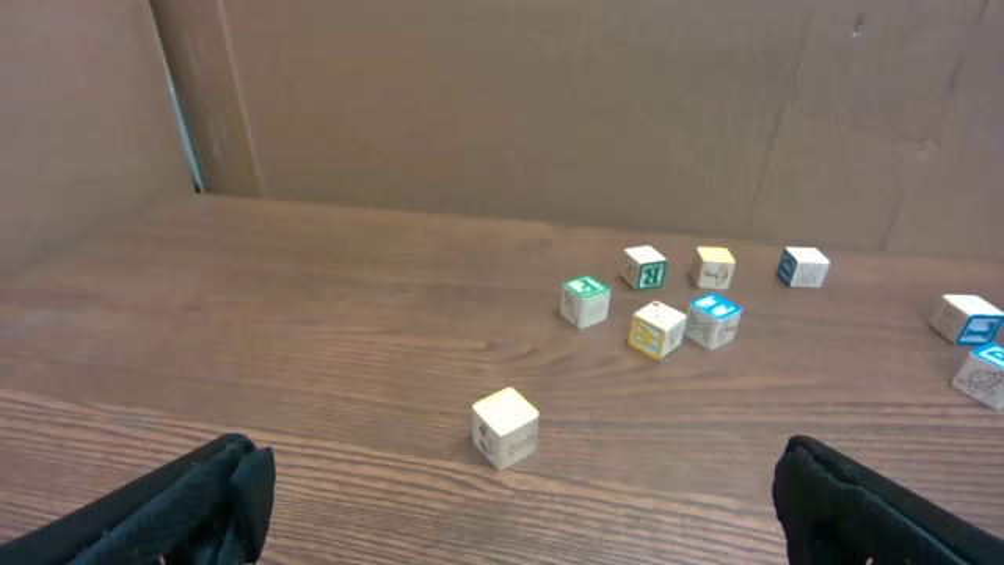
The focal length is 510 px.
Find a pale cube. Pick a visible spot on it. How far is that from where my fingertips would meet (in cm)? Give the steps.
Where the fingertips would meet: pixel (499, 465), depth ≈ 9.5 cm
Pale cube: pixel (504, 415), depth ≈ 29.7 cm
Ahead = object depth - fingertip depth = 29.7 - 9.5 = 20.2 cm
Right of the fingertips ≈ 0.1 cm
Down from the fingertips ≈ 4.2 cm
Straight-line distance = sqrt(ahead^2 + right^2 + down^2) = sqrt(20.2^2 + 0.1^2 + 4.2^2) = 20.6 cm
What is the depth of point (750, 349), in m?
0.409
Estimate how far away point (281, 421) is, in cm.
33.0
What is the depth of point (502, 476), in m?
0.297
